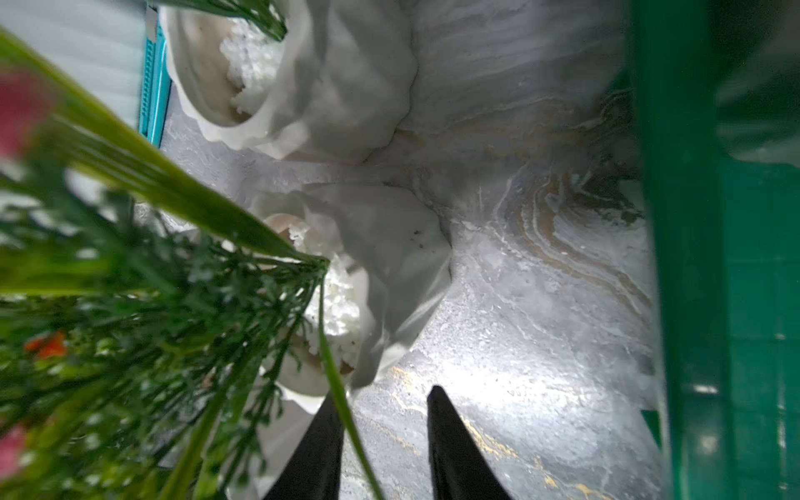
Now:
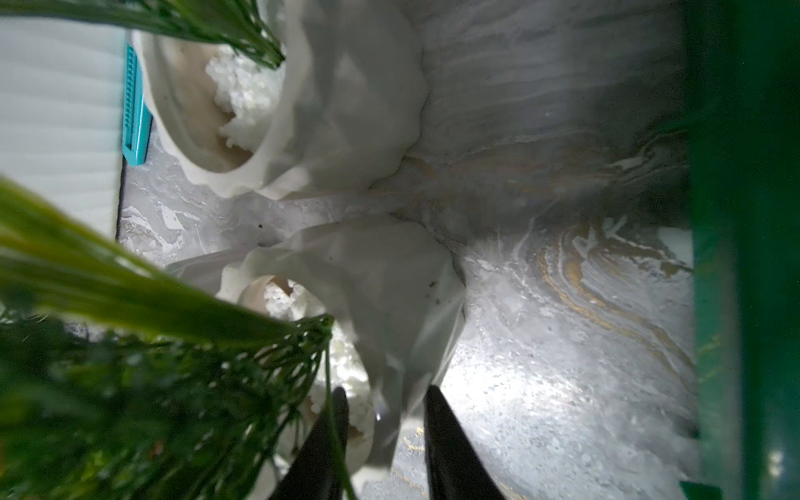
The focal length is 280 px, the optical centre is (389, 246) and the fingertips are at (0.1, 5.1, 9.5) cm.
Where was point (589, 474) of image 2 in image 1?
[565, 418]
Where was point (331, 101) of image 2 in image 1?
[327, 60]
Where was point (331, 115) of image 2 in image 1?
[328, 75]
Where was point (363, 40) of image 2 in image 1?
[355, 10]
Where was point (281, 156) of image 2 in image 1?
[284, 106]
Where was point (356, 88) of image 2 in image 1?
[350, 52]
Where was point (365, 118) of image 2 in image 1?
[359, 84]
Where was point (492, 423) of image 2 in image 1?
[477, 377]
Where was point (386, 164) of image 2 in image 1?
[379, 134]
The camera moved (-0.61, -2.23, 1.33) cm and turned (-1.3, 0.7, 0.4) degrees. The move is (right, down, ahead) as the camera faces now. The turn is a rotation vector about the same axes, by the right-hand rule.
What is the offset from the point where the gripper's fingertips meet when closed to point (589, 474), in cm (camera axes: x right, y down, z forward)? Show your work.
Match in image 1: (565, 418)
Lens distortion: small
With the camera's turn undone = (565, 418) rotated by (1.3, -0.7, -0.4) degrees = (559, 407)
Parallax in y = 407 - 474 = -67 px
Pixels from centre = 407 - 246 = 161 px
Depth = (focal length · move down - pixels from centre · move ahead) / parallax = (280 · (-2.23) - 161 · 1.33) / (-67) = (-624.4 - 214.13) / (-67) = -838.53 / (-67) = 12.5 cm
Right of the camera ≈ 9.0 cm
Down from the camera ≈ 9.5 cm
Offset = (right, down, depth) - fingertips = (9.0, 9.5, 12.5) - (0.1, 5.1, 9.5) = (8.9, 4.4, 3.0) cm
If I closed now, would that point be between the fingertips? no
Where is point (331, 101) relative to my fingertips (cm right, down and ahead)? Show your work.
Match in image 1: (327, 60)
Lens distortion: small, but non-square pixels can throw off triangulation
Depth ≈ 8.4 cm
Right of the camera ≈ -1.7 cm
Down from the camera ≈ -4.0 cm
Offset = (right, down, depth) - fingertips = (-1.7, -4.0, 8.4) - (0.1, 5.1, 9.5) = (-1.8, -9.1, -1.1) cm
If I closed now, would that point be between the fingertips? no
